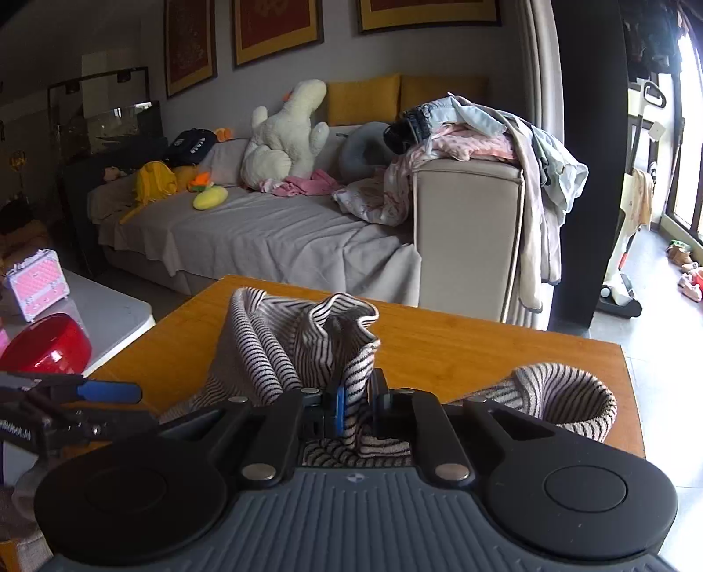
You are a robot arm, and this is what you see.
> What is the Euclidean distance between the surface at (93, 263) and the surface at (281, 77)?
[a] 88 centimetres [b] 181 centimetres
b
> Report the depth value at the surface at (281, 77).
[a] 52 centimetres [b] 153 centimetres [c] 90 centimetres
b
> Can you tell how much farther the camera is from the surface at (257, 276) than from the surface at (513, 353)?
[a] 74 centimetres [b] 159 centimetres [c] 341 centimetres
a
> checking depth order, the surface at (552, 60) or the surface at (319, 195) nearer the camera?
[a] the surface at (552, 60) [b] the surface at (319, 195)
a
